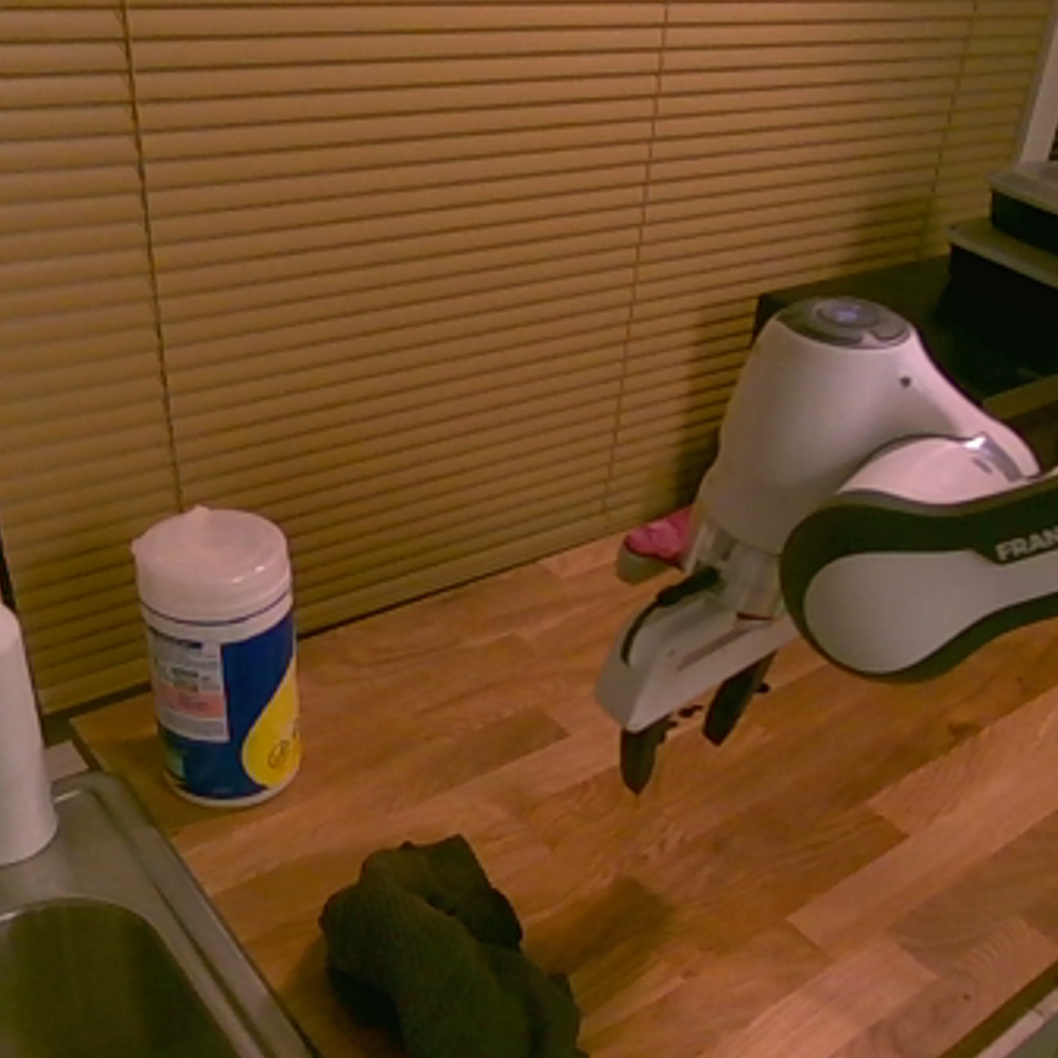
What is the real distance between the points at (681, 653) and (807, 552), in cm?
14.3
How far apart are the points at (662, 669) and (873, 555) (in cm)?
17.9
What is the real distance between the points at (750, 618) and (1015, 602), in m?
0.214
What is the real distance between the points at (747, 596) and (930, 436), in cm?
14.2
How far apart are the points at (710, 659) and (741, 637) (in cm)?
2.8
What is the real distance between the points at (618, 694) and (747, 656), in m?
0.103
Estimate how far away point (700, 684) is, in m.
0.780
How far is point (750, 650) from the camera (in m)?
0.803
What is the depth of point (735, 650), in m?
0.785
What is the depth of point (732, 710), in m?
0.893
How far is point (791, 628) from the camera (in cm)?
82.9
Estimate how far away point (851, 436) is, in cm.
66.1
